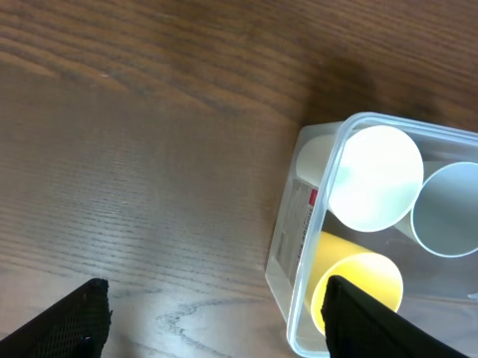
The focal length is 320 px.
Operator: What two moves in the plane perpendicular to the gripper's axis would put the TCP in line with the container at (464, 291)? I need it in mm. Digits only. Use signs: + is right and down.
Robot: 298, 210
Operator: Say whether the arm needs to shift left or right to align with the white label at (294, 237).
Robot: right
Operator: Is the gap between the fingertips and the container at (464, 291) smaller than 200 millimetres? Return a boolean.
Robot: False
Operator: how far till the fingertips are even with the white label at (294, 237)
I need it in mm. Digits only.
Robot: 169
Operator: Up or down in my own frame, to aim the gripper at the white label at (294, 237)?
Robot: down
